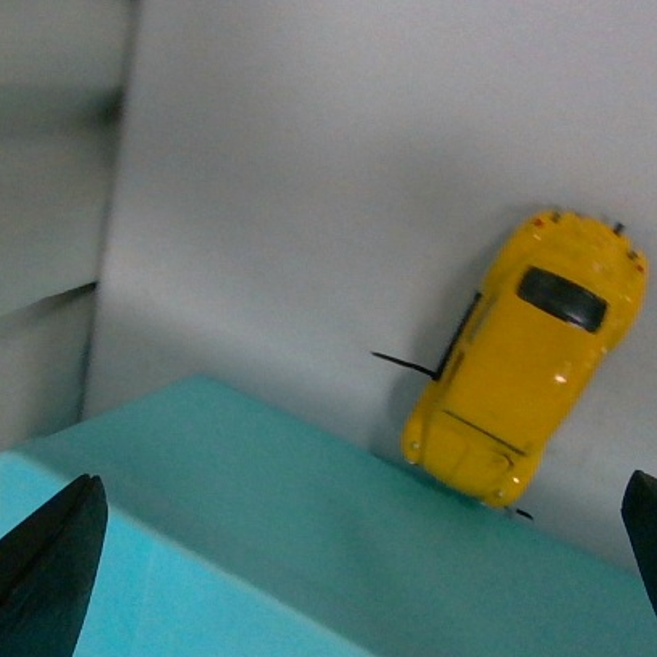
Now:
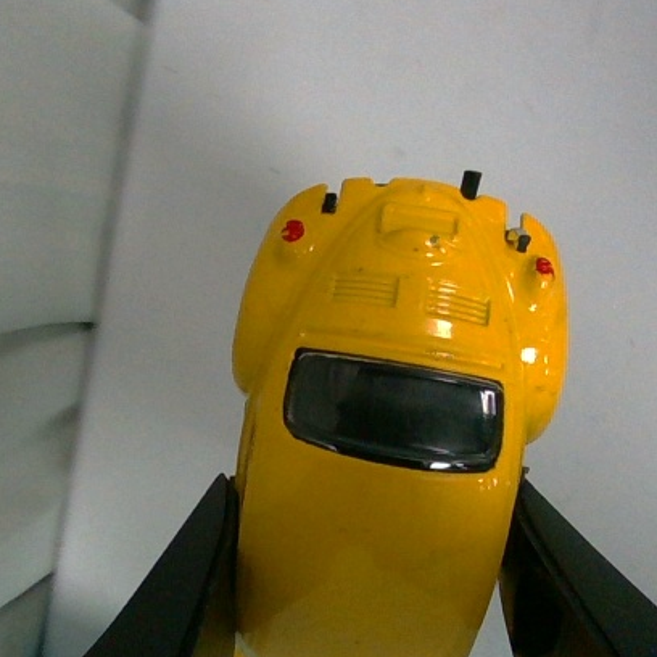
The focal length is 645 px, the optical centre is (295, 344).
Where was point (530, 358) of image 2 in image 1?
moved
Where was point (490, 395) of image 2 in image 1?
moved
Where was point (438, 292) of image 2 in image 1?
moved
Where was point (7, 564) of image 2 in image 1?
[51, 251]
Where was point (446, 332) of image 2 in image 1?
moved
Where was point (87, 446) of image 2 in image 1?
[135, 145]
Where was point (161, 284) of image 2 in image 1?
out of view
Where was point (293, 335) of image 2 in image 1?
moved
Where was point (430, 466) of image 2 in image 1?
moved
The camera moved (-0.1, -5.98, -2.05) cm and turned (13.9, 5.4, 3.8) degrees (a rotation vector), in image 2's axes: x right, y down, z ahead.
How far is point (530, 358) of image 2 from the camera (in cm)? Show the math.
In image 1: it moved, so can't triangulate
Estimated depth ~ 8.3 cm
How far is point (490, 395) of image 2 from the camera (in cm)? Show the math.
In image 1: it moved, so can't triangulate
Estimated depth ~ 7.7 cm
